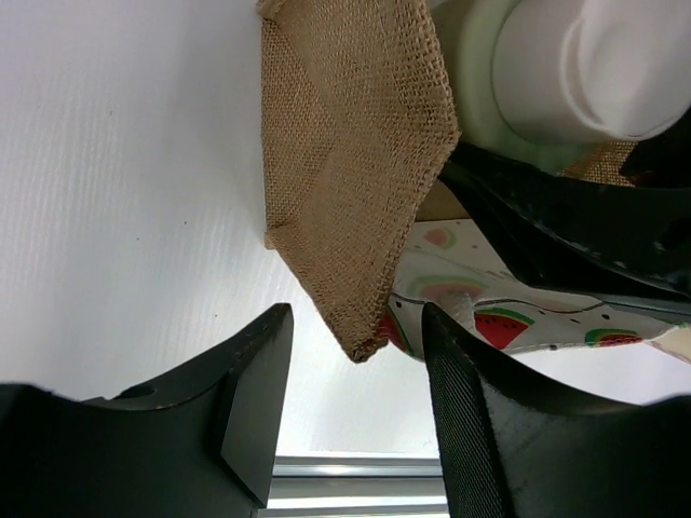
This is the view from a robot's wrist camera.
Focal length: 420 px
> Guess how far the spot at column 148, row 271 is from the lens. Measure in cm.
25.0 cm.
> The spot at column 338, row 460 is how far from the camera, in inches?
12.9 in.
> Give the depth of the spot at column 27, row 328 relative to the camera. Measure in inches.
9.4 in.
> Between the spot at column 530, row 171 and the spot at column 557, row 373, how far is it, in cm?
31.3 cm.
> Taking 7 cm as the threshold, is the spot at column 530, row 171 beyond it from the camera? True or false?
True.
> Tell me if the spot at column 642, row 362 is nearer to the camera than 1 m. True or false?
True.
